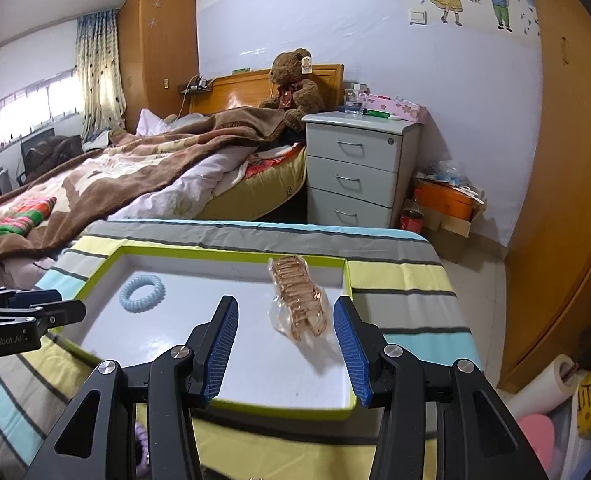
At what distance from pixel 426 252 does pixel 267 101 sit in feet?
3.694

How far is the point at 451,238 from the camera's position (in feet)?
3.210

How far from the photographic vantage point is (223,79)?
5.202 feet

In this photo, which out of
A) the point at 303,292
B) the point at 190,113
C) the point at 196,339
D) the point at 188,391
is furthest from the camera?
the point at 190,113

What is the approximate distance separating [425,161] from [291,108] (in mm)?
704

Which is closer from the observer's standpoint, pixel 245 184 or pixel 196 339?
pixel 196 339

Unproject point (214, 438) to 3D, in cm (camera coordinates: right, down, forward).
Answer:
(-5.4, 13.9, 13.0)

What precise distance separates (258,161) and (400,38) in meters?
0.985

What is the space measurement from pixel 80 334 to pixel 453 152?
1404mm

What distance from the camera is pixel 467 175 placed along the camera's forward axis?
1.015m

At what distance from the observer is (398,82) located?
1.020 m

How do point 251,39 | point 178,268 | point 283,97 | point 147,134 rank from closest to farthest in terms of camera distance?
1. point 178,268
2. point 283,97
3. point 251,39
4. point 147,134

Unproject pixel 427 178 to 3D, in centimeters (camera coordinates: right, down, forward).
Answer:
(60.7, -28.2, 103.0)

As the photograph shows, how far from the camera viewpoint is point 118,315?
21.3cm

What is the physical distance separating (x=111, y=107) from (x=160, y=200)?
91.21 inches

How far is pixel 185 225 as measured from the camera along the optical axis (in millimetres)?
368

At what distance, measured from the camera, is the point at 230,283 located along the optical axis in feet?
0.858

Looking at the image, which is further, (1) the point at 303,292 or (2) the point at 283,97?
(2) the point at 283,97

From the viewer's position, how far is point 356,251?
12.21 inches

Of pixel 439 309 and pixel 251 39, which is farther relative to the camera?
pixel 251 39

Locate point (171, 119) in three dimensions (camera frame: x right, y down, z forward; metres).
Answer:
(-1.021, -1.007, 1.750)

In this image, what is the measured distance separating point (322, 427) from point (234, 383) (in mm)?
75

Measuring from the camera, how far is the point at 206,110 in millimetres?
1822
